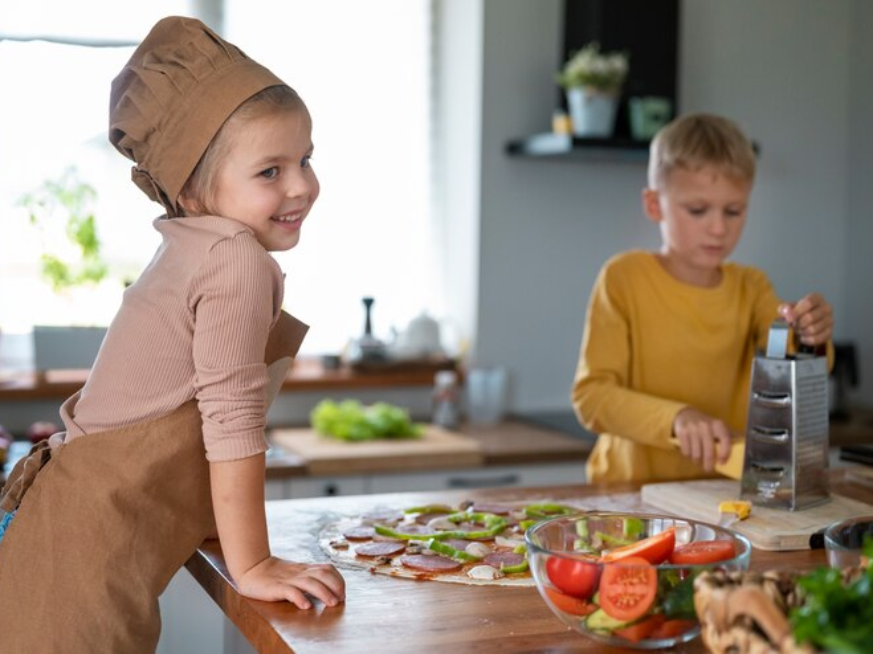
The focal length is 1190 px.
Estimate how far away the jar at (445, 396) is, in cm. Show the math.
Edges: (447, 370), (447, 428)
Actual size ≈ 17.2 cm
Size in the image = 428 - 370 = 58 px
Depth = focal length · actual size / size in the image = 1190 · 17.2 / 58 = 352.9 cm
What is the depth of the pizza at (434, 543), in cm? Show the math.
Edges: (320, 544), (580, 510)
Actual size ≈ 33.1 cm
Size in the image = √((580 - 320)² + (544 - 510)²) = 262 px
Depth = focal length · actual size / size in the image = 1190 · 33.1 / 262 = 150.3 cm
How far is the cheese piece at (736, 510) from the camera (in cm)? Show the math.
Edges: (718, 507), (751, 511)
Actual size ≈ 4.5 cm
Size in the image = √((751 - 718)² + (511 - 507)²) = 33 px
Depth = focal length · actual size / size in the image = 1190 · 4.5 / 33 = 162.3 cm
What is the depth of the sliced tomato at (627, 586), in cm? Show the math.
Edges: (628, 558), (628, 622)
Actual size ≈ 5.6 cm
Size in the image = 622 - 558 = 64 px
Depth = focal length · actual size / size in the image = 1190 · 5.6 / 64 = 104.1 cm
